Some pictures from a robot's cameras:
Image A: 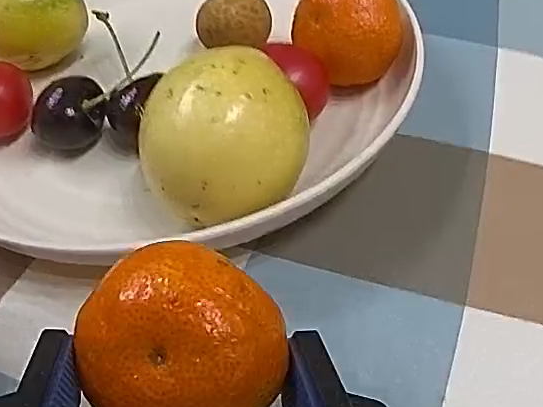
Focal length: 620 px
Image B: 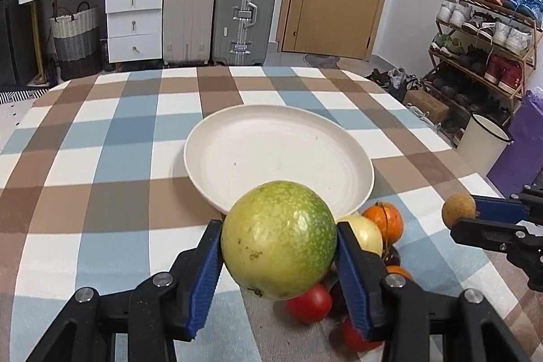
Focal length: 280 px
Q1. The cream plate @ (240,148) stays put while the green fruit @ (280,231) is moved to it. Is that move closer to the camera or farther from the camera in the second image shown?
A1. farther

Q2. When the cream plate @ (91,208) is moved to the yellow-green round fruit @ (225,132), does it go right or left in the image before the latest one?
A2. right

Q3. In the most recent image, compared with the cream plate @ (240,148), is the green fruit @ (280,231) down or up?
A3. down

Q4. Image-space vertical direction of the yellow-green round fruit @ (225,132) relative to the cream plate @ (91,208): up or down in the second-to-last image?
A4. up

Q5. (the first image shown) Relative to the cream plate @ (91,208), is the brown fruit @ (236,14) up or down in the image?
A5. up

